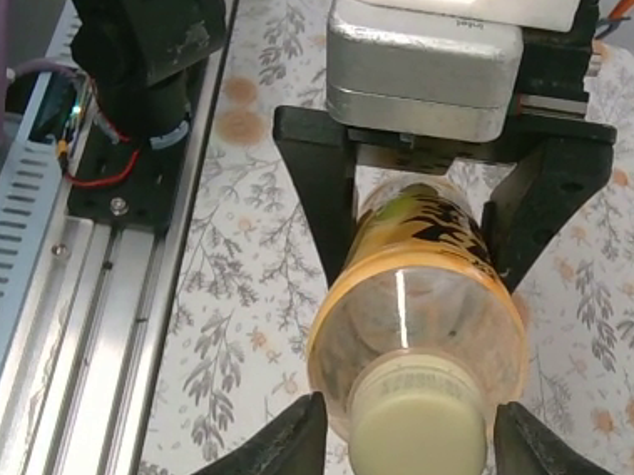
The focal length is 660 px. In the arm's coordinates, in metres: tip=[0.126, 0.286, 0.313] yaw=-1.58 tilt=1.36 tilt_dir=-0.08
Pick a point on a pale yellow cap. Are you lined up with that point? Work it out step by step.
Pale yellow cap: at (417, 444)
Spot straight below the gripper: (408, 414)
Gap right in the picture ≈ 0.000 m
Gap up in the picture ≈ -0.008 m
Picture right, in the arm's axes = (cos(yaw), sin(yaw)) = (cos(-1.58), sin(-1.58)) = (-0.009, -1.000)
Picture up, in the arm's axes = (-sin(yaw), cos(yaw)) = (1.000, -0.009)
Move = gap right · picture right + gap up · picture up = 0.000 · (-0.009, -1.000) + (-0.008) · (1.000, -0.009) = (-0.008, 0.000) m
Goal = tip + move = (0.126, 0.286) + (-0.008, 0.000) = (0.118, 0.286) m
Length of the move = √((-0.008)² + 0.000²) = 0.008 m
Lined up (within 0.02 m)? 0.008 < 0.02, so yes
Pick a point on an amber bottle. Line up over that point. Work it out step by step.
Amber bottle: at (417, 325)
Spot straight below the gripper: (408, 414)
Gap right in the picture ≈ 0.004 m
Gap up in the picture ≈ 0.027 m
Picture right, in the arm's axes = (cos(yaw), sin(yaw)) = (cos(-1.58), sin(-1.58)) = (-0.009, -1.000)
Picture up, in the arm's axes = (-sin(yaw), cos(yaw)) = (1.000, -0.009)
Move = gap right · picture right + gap up · picture up = 0.004 · (-0.009, -1.000) + 0.027 · (1.000, -0.009) = (0.027, -0.004) m
Goal = tip + move = (0.126, 0.286) + (0.027, -0.004) = (0.153, 0.282) m
Length of the move = √(0.027² + (-0.004)²) = 0.027 m
Lined up to begin with (within 0.02 m)? 0.027 ≥ 0.02, so no
